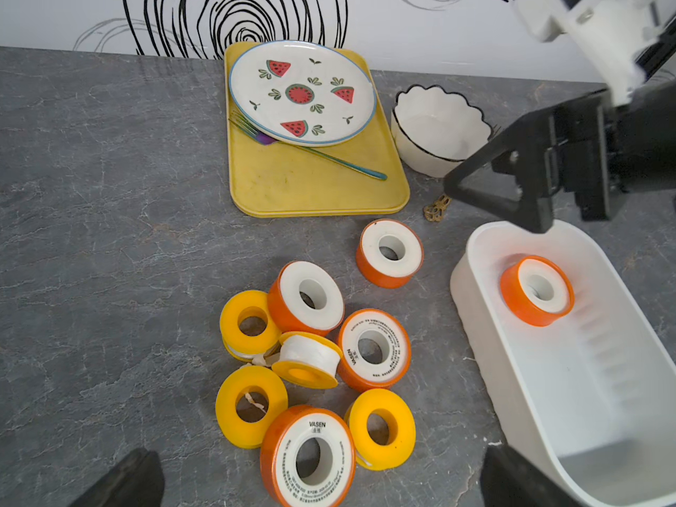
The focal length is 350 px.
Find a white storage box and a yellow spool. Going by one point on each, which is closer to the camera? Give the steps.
White storage box: pixel (599, 412), depth ≈ 35.6 cm
Yellow spool: pixel (251, 380), depth ≈ 29.7 cm
Compare the depths: 29.7 < 35.6
Closer: yellow spool
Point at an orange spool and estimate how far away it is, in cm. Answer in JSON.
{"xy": [536, 288], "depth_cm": 40.8}
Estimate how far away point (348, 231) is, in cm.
41.7
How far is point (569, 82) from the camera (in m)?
0.667
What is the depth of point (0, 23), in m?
0.467
